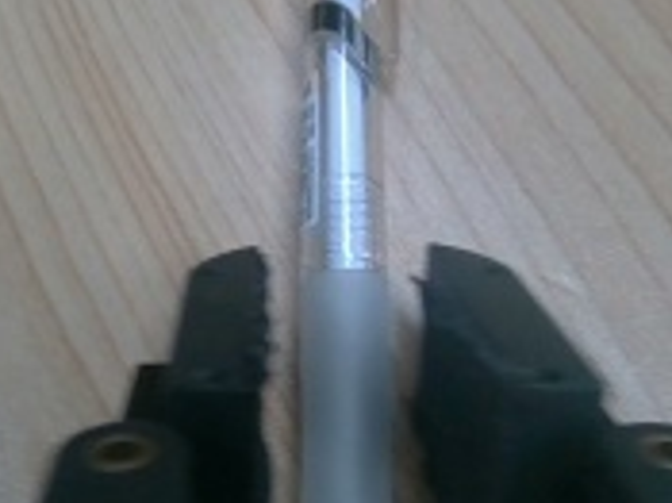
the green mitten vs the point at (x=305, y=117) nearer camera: Green mitten not found
grey grip (x, y): (x=347, y=420)
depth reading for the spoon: Not in the image
3D distance between the point at (x=336, y=443) and the point at (x=243, y=481): 0.6 inches
